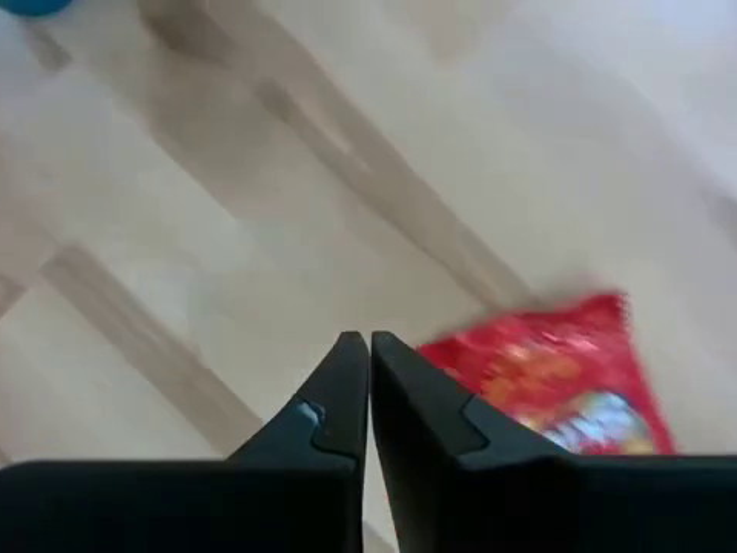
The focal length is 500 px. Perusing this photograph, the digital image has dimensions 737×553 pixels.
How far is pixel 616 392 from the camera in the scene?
0.588 ft

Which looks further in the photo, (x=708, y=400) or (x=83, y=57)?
(x=708, y=400)

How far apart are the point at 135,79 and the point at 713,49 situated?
200 mm

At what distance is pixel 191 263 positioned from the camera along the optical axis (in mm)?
171

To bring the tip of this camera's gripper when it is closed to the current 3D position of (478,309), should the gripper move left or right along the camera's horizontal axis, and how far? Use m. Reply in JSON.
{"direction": "right", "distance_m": 0.036}

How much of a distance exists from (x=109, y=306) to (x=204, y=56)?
0.094m

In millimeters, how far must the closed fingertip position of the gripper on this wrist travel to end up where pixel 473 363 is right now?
76

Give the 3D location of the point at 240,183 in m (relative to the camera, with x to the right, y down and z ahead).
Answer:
(-0.045, -0.032, 0.171)

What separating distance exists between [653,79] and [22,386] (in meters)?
0.247

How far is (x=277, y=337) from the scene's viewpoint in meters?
0.175

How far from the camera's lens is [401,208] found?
0.575 feet

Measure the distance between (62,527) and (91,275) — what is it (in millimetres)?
157

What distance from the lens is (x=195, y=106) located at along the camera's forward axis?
0.168m

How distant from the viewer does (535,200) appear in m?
0.178

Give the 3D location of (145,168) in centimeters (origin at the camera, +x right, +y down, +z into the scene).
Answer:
(-7.8, -3.8, 16.8)

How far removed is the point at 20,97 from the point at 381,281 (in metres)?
0.142

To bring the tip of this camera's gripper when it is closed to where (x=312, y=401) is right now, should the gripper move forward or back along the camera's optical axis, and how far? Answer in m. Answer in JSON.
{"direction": "back", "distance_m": 0.038}

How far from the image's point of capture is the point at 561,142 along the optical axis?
177mm

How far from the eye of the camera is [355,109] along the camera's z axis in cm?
17.2

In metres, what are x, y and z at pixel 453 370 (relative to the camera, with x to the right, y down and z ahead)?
(0.029, 0.033, 0.177)

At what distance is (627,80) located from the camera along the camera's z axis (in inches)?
6.99

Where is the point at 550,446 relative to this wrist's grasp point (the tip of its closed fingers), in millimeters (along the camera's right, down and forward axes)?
(20, 3, -46)

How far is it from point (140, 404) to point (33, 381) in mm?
40
